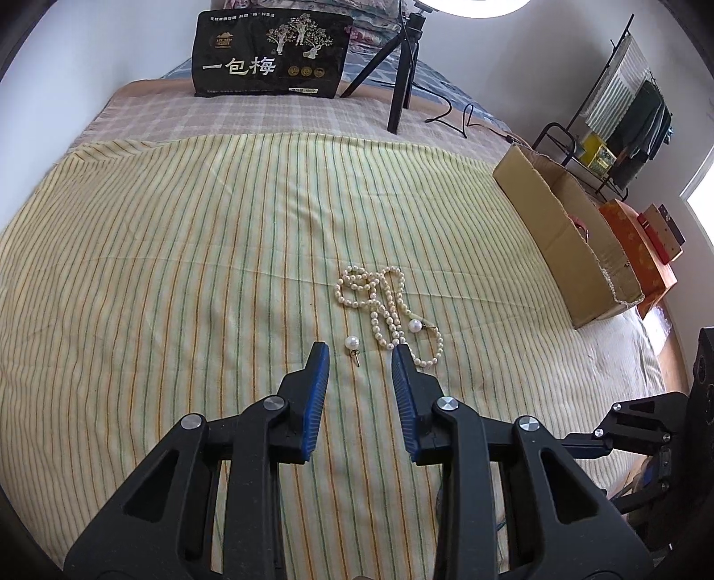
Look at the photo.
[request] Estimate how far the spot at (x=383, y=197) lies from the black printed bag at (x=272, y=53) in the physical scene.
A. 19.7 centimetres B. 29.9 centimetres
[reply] B
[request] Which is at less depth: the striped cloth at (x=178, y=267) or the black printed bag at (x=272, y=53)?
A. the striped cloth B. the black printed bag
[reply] A
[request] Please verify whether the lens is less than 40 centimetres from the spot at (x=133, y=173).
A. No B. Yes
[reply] B
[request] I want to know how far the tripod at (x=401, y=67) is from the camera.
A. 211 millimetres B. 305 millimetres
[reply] B
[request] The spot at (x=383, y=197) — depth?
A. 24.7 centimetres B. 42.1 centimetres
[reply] A
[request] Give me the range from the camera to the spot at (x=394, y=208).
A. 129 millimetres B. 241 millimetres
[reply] B
